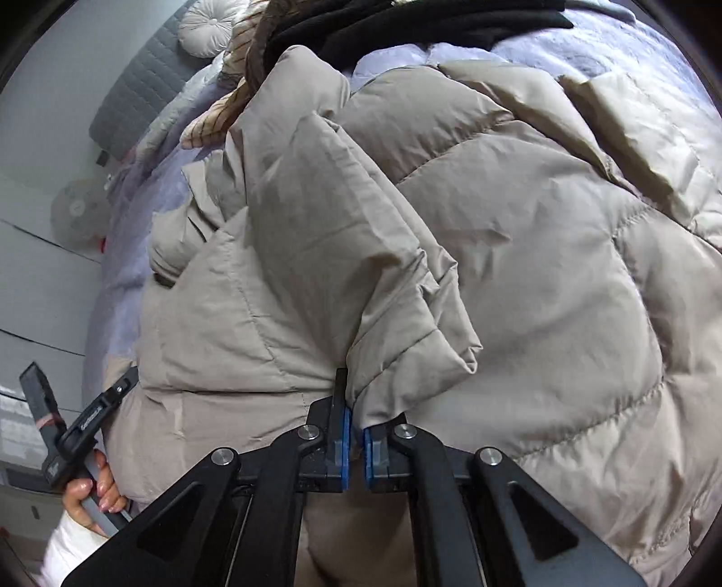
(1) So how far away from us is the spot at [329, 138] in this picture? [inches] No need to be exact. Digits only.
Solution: 4
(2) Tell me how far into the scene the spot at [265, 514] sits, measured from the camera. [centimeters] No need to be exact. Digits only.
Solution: 4
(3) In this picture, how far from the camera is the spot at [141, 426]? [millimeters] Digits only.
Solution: 161
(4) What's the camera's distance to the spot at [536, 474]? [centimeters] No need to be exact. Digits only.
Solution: 7
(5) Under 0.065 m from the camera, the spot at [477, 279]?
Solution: no
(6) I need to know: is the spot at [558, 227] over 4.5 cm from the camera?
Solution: yes
